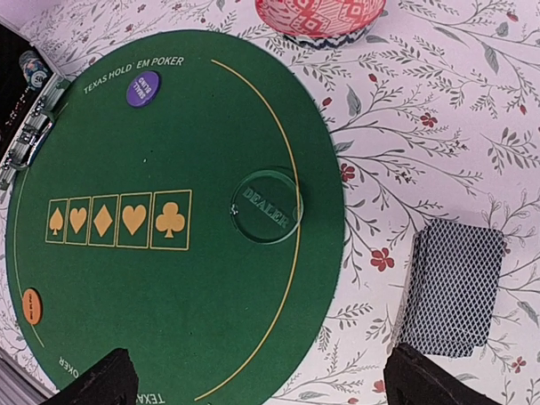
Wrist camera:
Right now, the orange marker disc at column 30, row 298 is 38.8 cm from the gripper tips.
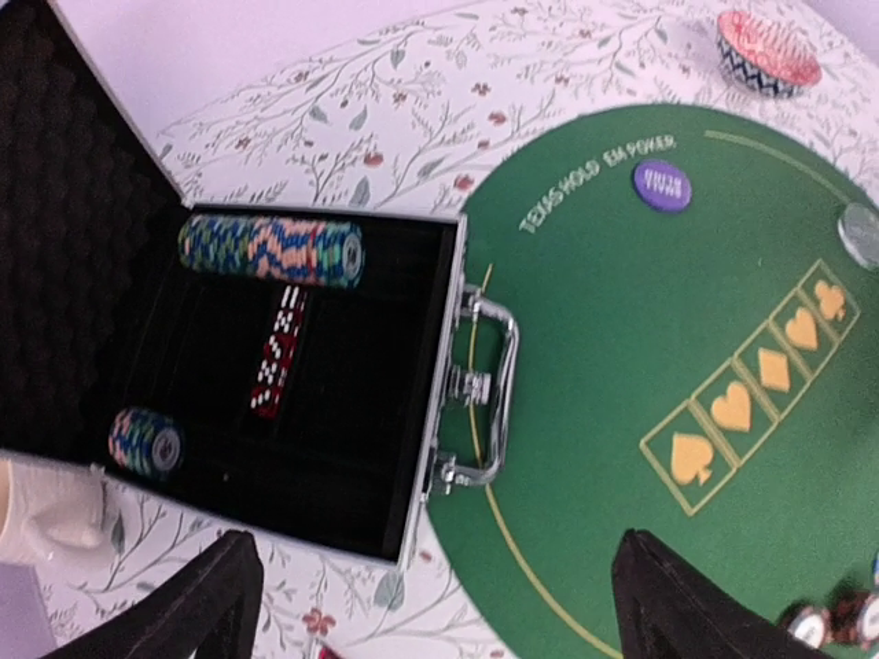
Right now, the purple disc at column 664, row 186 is 31.6 cm from the gripper tips.
